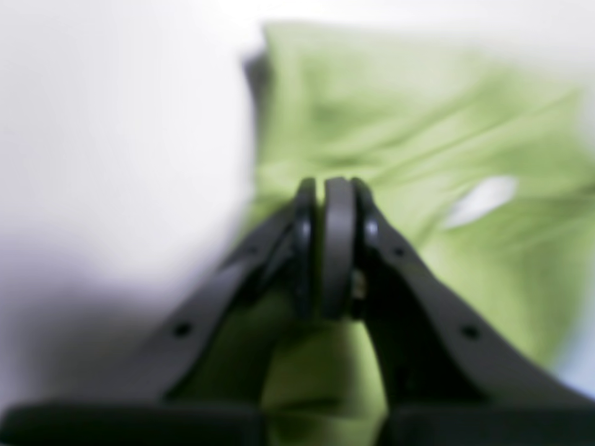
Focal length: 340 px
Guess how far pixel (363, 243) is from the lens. 93 millimeters
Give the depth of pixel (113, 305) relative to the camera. 140 millimeters
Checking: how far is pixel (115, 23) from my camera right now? 108 millimeters
